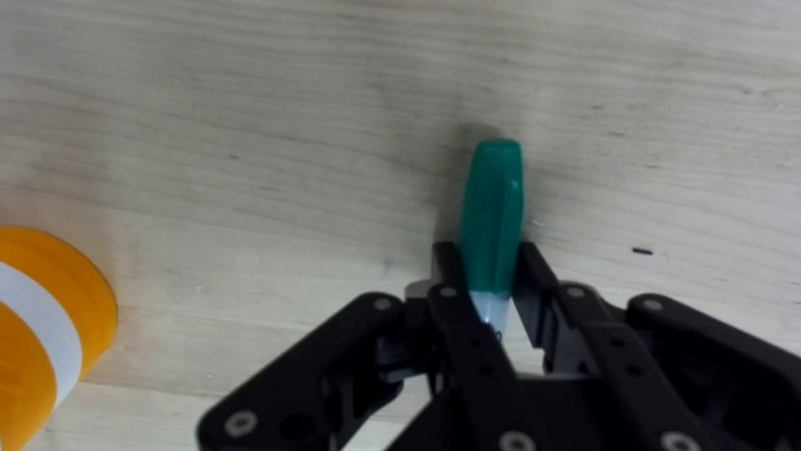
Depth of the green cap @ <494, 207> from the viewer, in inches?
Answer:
5.8 in or so.
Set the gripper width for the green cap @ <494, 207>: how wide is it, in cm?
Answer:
It measures about 2.0 cm.
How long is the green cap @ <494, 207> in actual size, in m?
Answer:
Maybe 0.051 m.
